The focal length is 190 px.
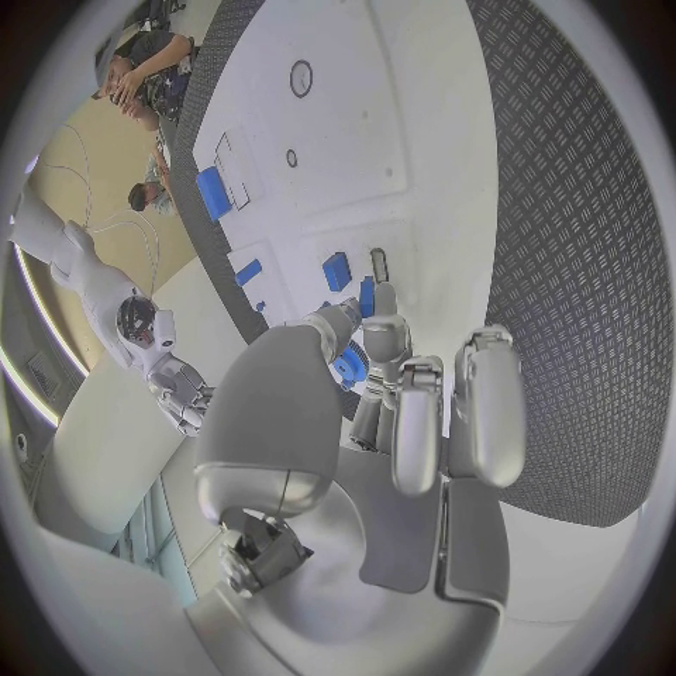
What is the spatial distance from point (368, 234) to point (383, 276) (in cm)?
2.7

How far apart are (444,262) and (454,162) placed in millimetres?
49

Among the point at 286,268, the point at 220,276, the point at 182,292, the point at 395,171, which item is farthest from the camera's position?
the point at 182,292

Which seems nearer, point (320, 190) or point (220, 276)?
point (320, 190)

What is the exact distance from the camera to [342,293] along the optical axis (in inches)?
7.10

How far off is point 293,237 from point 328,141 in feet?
0.31

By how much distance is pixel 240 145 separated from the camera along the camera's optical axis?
13.5cm

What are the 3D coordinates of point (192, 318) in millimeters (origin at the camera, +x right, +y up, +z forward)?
(-1141, 144, 1197)

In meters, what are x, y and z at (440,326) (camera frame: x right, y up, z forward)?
(0.076, 0.010, 0.136)

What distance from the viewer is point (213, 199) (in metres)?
0.20

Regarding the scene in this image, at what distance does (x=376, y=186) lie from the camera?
0.10 m

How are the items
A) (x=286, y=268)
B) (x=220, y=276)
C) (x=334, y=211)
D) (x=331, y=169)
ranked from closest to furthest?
(x=331, y=169)
(x=334, y=211)
(x=286, y=268)
(x=220, y=276)

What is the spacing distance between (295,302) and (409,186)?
0.20 m

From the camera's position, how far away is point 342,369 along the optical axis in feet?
0.80

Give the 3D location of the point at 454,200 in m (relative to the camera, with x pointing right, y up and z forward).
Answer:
(0.061, 0.062, 0.083)

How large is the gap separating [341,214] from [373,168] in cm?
4.2

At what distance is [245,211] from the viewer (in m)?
0.21

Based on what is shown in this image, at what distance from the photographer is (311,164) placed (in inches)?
4.55

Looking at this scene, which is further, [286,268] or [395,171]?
[286,268]

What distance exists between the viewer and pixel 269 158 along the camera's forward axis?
13.6 cm

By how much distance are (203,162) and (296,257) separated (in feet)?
0.75

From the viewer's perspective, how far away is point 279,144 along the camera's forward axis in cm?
12.0

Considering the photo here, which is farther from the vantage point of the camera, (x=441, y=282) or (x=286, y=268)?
(x=286, y=268)
